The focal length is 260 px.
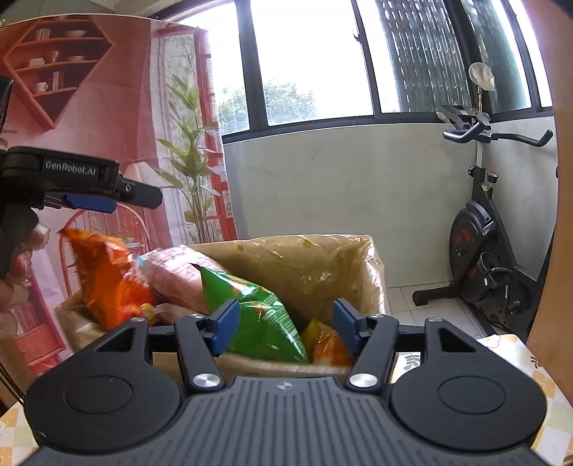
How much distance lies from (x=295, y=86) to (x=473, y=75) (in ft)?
3.718

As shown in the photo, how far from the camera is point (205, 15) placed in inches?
56.45

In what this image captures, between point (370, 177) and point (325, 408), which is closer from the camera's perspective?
point (325, 408)

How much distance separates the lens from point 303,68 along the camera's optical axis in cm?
143.6

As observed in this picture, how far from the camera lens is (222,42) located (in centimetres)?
145.9

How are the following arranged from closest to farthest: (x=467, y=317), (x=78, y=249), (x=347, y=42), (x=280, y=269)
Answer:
(x=78, y=249), (x=280, y=269), (x=467, y=317), (x=347, y=42)

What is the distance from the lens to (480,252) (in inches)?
37.55

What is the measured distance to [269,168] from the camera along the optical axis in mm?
1497

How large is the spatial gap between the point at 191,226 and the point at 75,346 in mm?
1096

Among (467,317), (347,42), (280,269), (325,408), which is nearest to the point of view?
(325,408)

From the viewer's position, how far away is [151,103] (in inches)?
38.57

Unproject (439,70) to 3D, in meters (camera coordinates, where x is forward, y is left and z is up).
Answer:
(1.292, -1.034, 1.106)

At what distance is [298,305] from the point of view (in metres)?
0.302

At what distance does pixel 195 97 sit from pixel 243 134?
0.469m

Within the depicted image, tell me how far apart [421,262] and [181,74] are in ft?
5.562

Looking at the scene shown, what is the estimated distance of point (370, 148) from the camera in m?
1.373

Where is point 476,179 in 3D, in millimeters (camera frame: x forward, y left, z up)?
(956, -866, 261)

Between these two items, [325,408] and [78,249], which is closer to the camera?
[325,408]

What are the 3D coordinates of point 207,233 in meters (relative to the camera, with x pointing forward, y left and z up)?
(1.297, 0.379, 0.021)

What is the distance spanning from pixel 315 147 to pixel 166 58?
0.933m

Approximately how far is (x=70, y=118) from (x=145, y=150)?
37.7 centimetres

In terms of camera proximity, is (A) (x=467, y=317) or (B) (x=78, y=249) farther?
(A) (x=467, y=317)

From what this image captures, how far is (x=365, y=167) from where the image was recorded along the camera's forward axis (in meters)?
1.404
